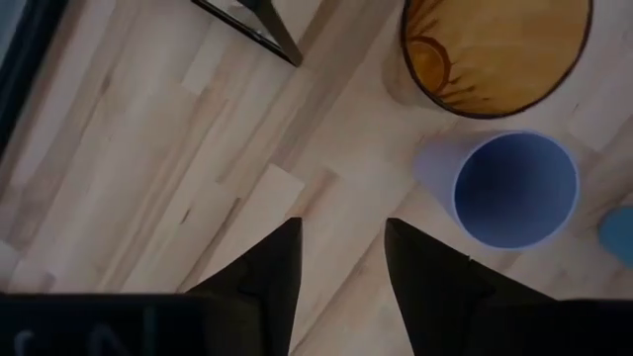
To be level with the cup at (497, 174), the gripper must still advance 6.6 inches.
In this image, the cup at (497, 174) sits on the gripper's right.
